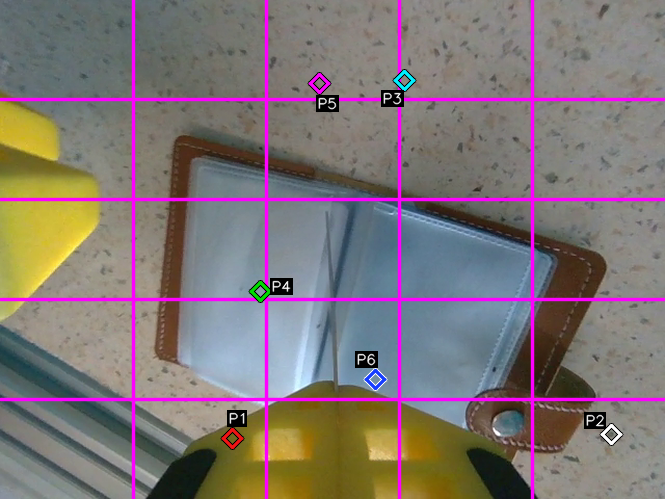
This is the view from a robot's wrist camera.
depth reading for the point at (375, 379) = 15.7 cm
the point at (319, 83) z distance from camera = 14.4 cm
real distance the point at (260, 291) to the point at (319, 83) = 8.1 cm
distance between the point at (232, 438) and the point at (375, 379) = 9.7 cm
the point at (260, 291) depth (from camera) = 16.2 cm
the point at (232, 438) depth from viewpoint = 6.7 cm
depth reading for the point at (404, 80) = 13.6 cm
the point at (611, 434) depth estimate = 15.1 cm
